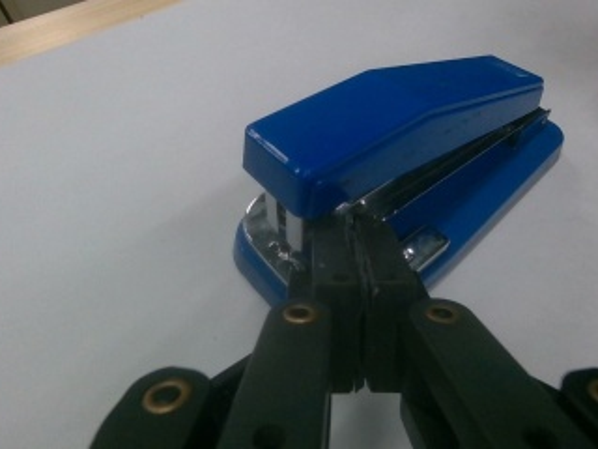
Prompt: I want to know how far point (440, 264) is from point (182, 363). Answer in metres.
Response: 0.082 meters

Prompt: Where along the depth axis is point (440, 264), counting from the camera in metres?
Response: 0.124 meters

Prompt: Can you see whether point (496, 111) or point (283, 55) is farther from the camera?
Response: Point (283, 55)

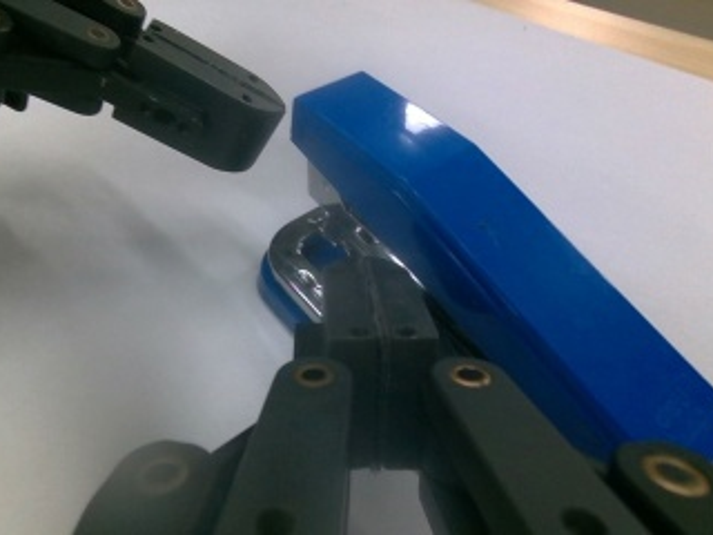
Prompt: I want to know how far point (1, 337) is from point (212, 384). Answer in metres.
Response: 0.069 meters

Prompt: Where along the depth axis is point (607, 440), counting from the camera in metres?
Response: 0.085 meters

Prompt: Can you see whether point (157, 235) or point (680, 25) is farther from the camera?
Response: Point (680, 25)

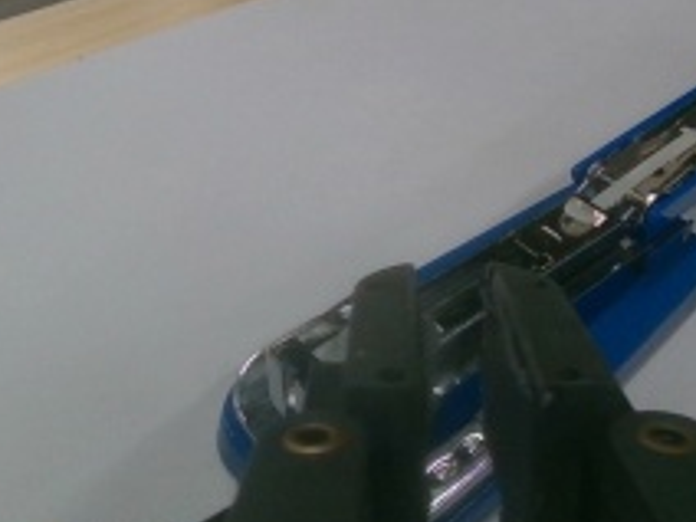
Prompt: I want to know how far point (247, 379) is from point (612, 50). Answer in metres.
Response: 0.221 meters

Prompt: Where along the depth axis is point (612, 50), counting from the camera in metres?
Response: 0.290 meters

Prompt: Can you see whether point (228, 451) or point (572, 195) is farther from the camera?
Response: Point (572, 195)

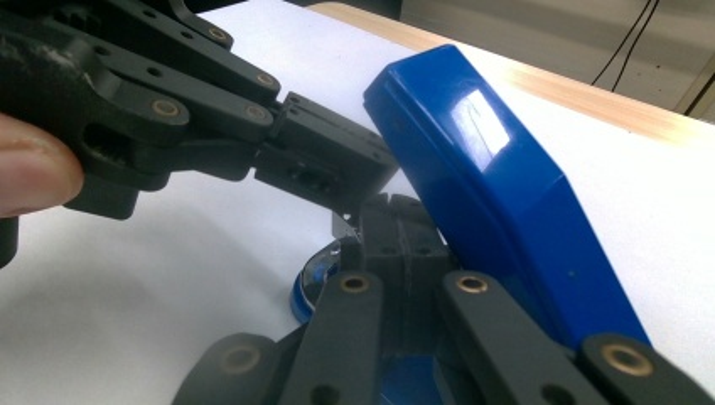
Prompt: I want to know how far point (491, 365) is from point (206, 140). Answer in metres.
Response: 0.075 meters

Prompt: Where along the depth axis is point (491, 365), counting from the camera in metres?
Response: 0.042 meters

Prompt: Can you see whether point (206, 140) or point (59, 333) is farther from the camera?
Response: Point (59, 333)

